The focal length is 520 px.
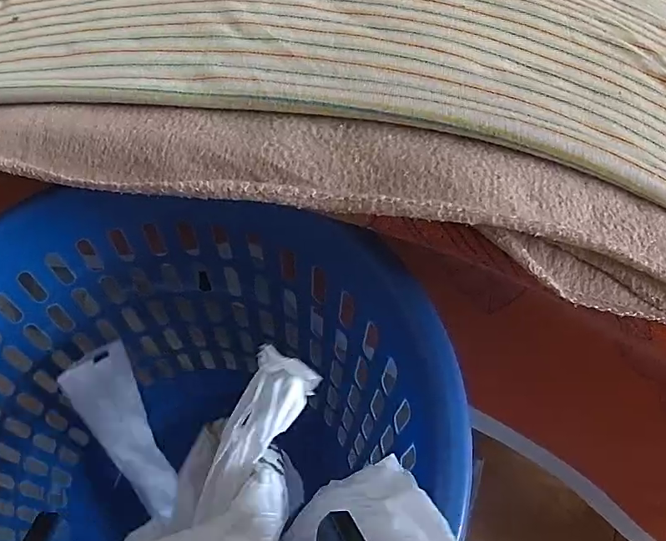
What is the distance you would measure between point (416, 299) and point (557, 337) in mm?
59

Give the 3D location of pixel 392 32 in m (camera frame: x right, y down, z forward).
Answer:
(0.025, -0.084, 0.168)

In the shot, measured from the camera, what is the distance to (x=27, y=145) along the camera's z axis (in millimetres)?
150

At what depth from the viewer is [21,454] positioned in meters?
0.251

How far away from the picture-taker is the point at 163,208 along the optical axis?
0.738ft

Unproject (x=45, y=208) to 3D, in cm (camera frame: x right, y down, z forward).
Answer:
(-12.6, -3.3, 20.6)

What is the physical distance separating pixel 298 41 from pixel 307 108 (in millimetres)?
38

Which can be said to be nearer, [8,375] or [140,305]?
[8,375]

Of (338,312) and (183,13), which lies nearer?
(183,13)

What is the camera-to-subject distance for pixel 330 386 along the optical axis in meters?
0.287

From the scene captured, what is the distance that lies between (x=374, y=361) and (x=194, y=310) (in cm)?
12.9

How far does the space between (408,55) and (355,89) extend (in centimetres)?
2.9

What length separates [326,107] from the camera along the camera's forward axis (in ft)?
0.462

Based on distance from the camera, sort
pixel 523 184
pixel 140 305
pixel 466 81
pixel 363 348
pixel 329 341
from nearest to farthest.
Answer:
pixel 523 184
pixel 466 81
pixel 363 348
pixel 329 341
pixel 140 305

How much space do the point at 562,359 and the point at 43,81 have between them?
221mm

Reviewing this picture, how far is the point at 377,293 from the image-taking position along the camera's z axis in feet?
0.623

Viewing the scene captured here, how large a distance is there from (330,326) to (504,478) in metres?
0.233

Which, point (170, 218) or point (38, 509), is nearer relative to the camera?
point (170, 218)

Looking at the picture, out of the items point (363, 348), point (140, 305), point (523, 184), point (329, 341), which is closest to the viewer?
point (523, 184)

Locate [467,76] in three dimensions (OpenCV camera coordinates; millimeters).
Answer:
(46, -63, 154)

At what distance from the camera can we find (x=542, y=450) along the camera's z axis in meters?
0.269

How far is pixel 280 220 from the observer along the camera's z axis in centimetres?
20.9

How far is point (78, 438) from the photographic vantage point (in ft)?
1.009
